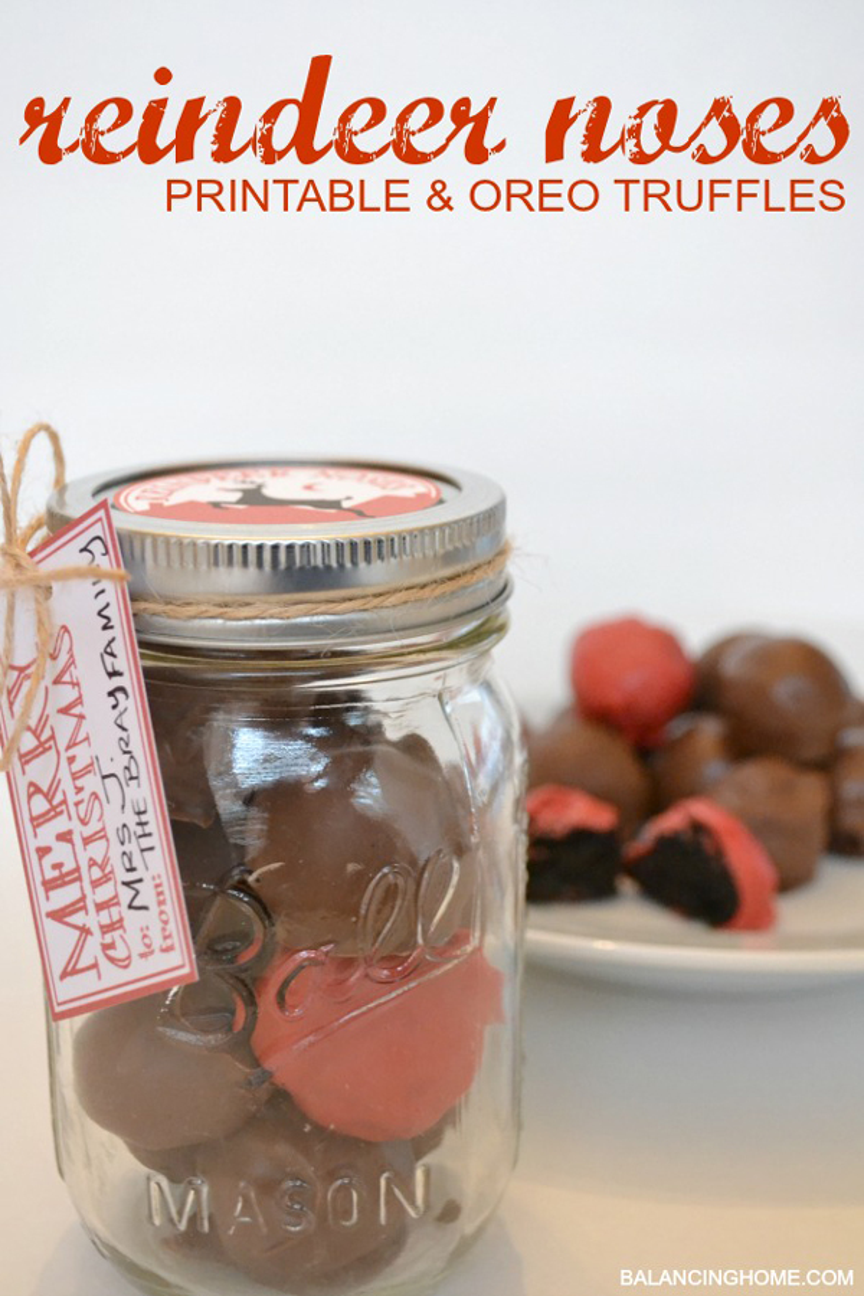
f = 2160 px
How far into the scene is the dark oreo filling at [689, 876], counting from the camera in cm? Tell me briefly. Approximately 46.8 centimetres.
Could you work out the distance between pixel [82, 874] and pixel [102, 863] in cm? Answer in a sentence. They're about 0.5 centimetres apart.
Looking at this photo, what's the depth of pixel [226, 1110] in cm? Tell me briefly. 33.6 centimetres.
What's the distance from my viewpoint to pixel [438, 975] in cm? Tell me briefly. Somewhere near 34.8 centimetres.
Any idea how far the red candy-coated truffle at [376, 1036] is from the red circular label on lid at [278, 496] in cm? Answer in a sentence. My estimate is 9.1 centimetres.
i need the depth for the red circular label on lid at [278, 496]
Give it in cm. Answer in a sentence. I'd say 36.1 centimetres.
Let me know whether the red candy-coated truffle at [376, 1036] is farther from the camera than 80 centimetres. No.
